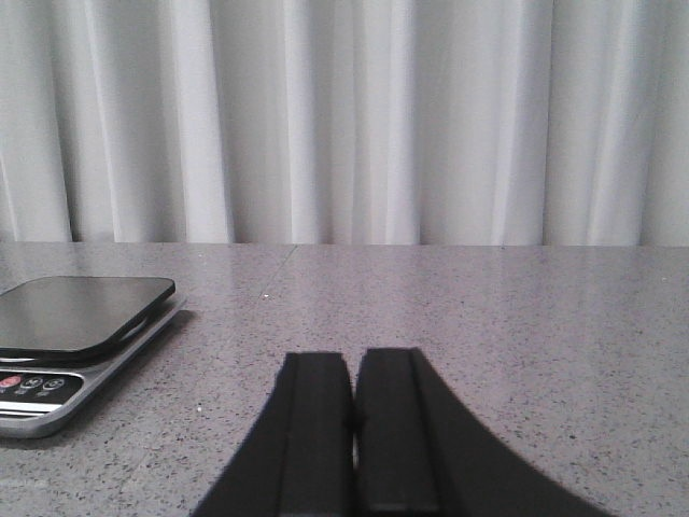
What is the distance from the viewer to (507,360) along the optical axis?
1.299 ft

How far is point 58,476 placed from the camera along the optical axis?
11.03 inches

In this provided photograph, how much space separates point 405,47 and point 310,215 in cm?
24.7

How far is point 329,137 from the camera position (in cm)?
71.1

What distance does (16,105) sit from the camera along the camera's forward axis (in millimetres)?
716

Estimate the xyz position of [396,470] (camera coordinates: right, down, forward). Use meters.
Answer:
(0.008, 0.032, 0.076)

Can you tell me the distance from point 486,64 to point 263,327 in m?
0.439

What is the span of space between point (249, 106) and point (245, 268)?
0.767 feet

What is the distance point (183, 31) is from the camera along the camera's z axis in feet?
2.227

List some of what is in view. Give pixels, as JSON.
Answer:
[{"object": "scale", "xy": [69, 334]}]

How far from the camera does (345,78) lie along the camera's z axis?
2.266ft

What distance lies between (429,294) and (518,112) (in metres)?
0.283

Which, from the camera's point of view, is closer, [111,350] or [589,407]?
[589,407]

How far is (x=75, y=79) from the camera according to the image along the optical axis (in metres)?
0.729

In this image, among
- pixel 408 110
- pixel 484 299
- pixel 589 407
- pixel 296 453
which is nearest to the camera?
pixel 296 453

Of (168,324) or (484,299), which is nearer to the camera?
(168,324)

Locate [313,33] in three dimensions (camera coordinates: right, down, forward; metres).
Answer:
(-0.035, -0.267, 0.671)

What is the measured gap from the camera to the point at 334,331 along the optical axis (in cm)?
45.0
